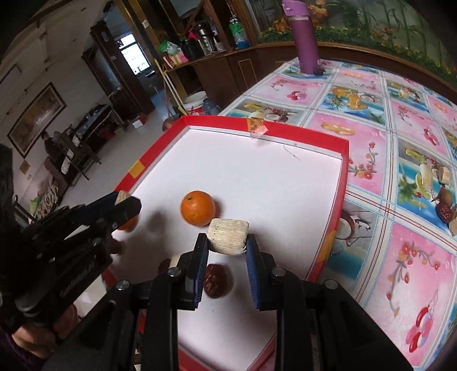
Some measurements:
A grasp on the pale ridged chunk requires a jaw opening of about 3 cm.
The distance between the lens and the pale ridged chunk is 11 cm.
